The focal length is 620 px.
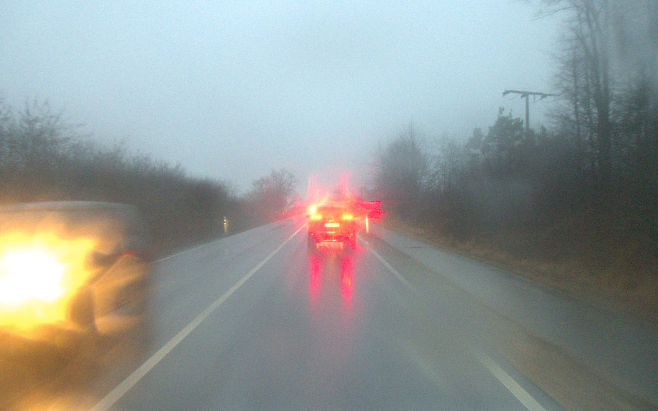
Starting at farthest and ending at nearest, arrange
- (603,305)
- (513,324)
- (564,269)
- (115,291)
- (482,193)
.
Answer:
(482,193)
(564,269)
(603,305)
(513,324)
(115,291)

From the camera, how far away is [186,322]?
787 cm

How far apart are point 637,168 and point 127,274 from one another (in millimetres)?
29847

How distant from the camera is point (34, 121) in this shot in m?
44.5

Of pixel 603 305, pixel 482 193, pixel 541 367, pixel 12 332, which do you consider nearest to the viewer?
pixel 541 367

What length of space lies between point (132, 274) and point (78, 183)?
30.3 metres

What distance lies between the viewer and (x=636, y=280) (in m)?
13.4

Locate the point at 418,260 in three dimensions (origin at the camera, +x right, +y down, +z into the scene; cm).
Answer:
(288, 168, 1989)

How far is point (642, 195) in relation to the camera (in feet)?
103

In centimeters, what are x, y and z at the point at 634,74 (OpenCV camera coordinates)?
(1549, -633, 3119)

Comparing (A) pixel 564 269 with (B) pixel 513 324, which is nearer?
(B) pixel 513 324

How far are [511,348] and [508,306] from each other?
11.8 ft

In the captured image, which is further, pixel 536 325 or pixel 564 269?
pixel 564 269

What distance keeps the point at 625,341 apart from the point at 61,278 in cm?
707

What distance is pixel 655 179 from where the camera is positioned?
33.1 m

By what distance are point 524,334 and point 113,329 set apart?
209 inches

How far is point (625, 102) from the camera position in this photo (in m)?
30.3

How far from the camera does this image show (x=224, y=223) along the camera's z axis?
37106 mm

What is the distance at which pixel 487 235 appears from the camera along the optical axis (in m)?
25.8

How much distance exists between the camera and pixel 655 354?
7.30 m

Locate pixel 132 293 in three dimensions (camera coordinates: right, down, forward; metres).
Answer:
(-2.61, 1.11, 8.32)

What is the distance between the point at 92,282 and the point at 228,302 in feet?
10.4

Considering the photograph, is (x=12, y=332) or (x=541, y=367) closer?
(x=541, y=367)
